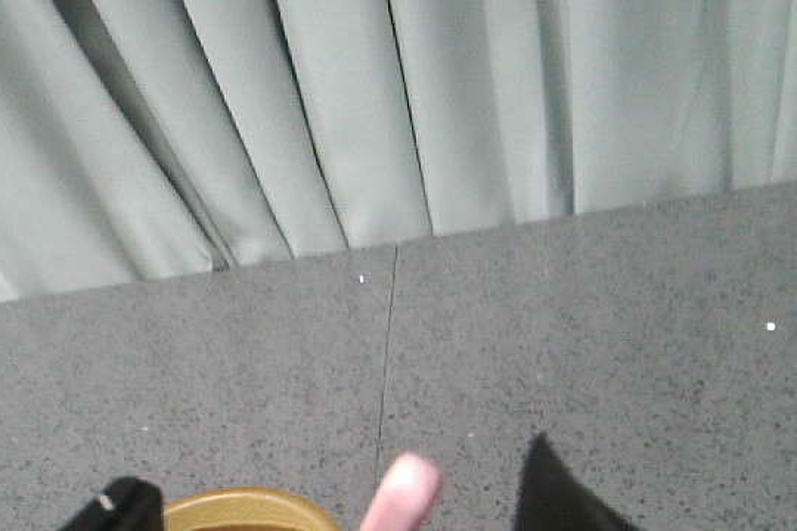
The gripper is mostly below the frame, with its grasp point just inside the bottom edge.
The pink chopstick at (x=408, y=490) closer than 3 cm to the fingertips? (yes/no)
yes
